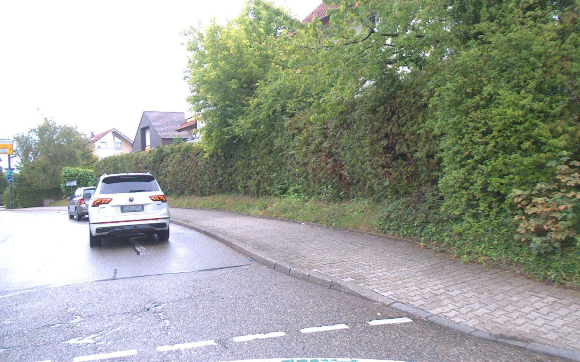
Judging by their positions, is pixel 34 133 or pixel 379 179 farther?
pixel 34 133

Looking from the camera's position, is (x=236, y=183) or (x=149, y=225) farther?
(x=236, y=183)

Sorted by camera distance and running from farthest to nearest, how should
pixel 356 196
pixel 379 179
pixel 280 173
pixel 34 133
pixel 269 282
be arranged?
pixel 34 133 → pixel 280 173 → pixel 356 196 → pixel 379 179 → pixel 269 282

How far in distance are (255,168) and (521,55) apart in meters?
12.4

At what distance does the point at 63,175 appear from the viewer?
45188 mm

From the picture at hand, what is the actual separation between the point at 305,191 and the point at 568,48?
9377 millimetres

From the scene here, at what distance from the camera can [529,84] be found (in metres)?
6.75

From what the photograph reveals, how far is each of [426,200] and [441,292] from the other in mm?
3175

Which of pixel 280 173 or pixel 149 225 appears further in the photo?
pixel 280 173

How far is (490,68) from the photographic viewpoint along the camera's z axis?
7125 millimetres

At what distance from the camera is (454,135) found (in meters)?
7.54

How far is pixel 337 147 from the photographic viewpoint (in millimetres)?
12420

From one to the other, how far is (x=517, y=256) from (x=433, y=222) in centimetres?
177

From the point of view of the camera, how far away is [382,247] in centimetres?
852

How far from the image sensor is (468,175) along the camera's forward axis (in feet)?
24.5

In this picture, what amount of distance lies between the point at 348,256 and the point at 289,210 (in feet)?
22.1

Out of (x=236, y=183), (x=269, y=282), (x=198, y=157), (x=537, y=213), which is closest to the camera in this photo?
(x=537, y=213)

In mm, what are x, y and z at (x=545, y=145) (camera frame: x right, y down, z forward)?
(3443, -432, 6704)

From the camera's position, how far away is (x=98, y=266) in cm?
875

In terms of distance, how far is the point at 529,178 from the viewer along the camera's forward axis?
265 inches

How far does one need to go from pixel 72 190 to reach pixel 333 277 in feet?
142

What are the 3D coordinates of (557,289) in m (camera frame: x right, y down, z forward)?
(3.14, 1.28, 5.83)

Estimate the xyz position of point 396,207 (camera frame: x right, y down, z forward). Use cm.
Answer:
(197, 54, 940)
